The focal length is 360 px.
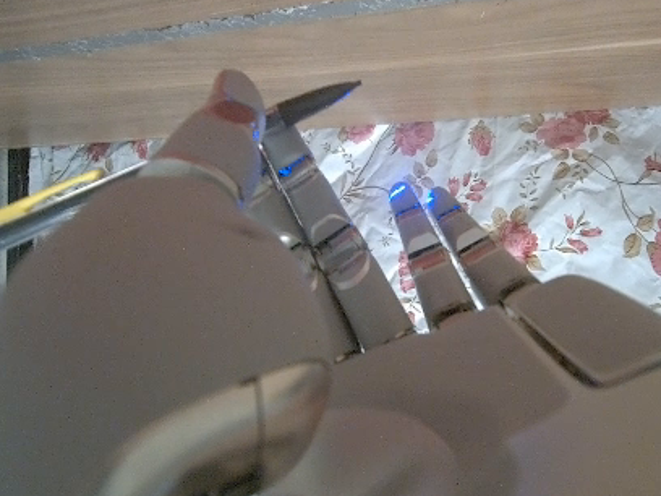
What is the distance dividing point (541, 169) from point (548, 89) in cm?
9.8

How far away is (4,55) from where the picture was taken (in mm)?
408

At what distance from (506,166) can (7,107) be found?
67.1 centimetres

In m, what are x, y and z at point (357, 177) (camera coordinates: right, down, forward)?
(0.045, -0.099, 0.557)

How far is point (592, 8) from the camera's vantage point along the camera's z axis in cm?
25.7

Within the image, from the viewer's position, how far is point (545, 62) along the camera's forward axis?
338mm

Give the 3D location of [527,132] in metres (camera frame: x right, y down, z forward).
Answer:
(0.274, -0.148, 0.468)

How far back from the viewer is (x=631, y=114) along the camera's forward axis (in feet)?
1.408

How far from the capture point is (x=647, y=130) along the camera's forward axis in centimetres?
41.9

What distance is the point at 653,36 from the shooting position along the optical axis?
0.930ft

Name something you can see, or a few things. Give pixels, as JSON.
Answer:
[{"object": "mechanical pencil", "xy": [10, 237]}]

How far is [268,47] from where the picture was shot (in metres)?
0.354

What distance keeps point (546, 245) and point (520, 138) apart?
142 mm

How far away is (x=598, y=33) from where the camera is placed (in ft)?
0.940

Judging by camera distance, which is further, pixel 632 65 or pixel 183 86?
pixel 183 86

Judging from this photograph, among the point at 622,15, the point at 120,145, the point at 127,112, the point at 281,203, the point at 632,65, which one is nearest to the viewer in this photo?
the point at 281,203

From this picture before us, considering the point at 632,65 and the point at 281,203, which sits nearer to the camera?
the point at 281,203

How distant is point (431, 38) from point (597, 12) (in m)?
0.133
